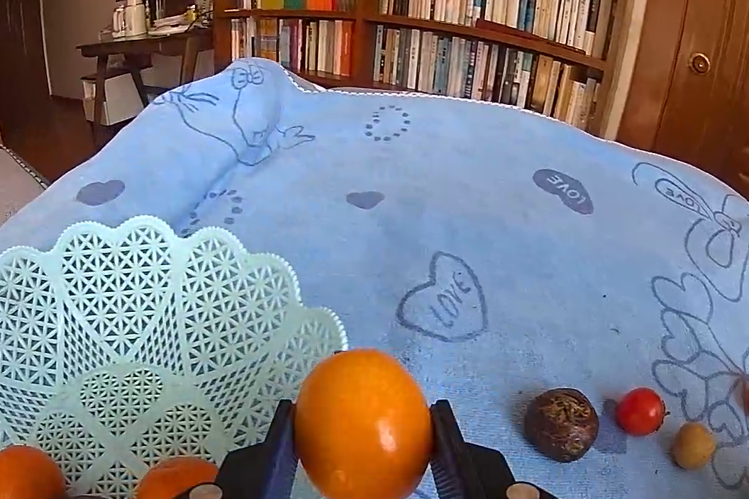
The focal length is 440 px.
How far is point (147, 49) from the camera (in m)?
1.660
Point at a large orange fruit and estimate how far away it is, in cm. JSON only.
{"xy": [363, 423], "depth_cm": 9.9}
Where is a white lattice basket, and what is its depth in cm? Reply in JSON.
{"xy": [130, 346], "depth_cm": 21.3}
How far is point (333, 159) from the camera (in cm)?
40.4
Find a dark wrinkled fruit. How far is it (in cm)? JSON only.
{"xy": [560, 423], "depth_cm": 18.7}
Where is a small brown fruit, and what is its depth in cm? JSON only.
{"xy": [694, 446], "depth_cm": 17.6}
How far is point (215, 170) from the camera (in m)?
0.324
